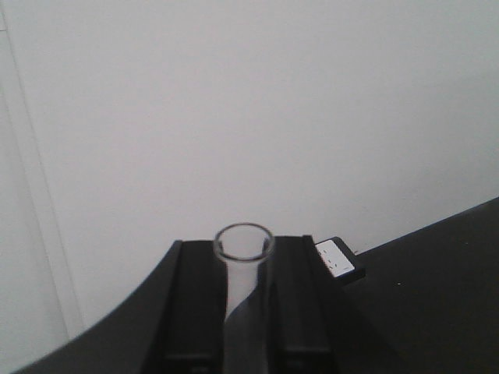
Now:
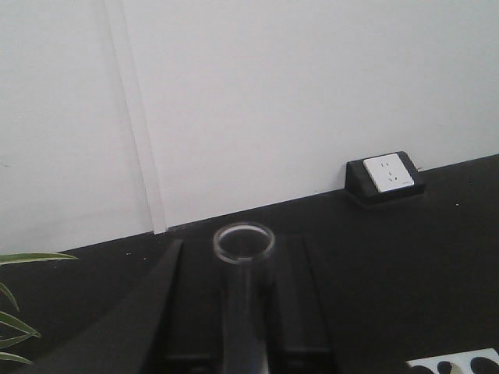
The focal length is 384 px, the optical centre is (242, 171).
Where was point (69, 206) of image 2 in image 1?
out of view
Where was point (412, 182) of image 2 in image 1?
[351, 267]
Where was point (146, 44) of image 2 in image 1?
[62, 158]
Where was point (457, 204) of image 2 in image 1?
[398, 284]
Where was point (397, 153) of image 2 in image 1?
[332, 239]
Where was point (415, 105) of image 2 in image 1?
[339, 191]
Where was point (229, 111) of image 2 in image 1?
[158, 216]
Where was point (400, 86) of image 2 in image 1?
[321, 176]
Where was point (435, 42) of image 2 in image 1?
[344, 134]
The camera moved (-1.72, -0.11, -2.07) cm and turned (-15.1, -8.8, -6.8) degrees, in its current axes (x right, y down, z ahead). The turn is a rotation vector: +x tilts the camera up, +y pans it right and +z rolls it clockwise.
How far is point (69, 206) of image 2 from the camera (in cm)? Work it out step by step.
Same point in image 1: out of view, so can't triangulate
Depth ~ 72.8 cm
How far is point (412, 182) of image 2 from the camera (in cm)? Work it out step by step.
Same point in image 1: (351, 267)
Lens distortion: small
With the camera's turn undone = (351, 267) rotated by (15.1, 8.8, 6.8) degrees = (406, 182)
Disparity in x = 406 - 412 = -6 px, too small to triangulate
Depth ~ 83.6 cm
